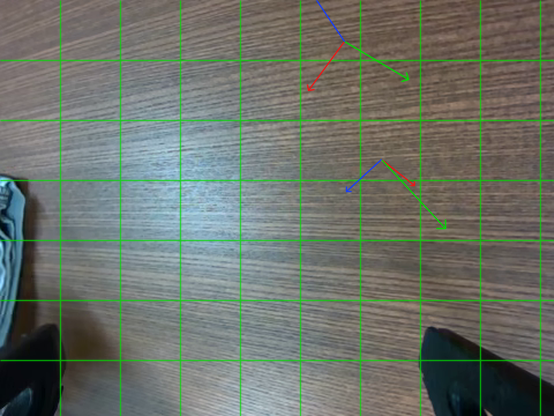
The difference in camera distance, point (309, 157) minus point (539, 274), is 0.031 m.
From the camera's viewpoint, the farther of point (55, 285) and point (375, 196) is point (55, 285).
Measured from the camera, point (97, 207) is 0.233 m away.
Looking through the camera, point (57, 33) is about 0.236 m away.
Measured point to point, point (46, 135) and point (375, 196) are 0.223 m apart.
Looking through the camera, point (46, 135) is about 0.248 m away.
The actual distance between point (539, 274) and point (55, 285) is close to 0.279 m.
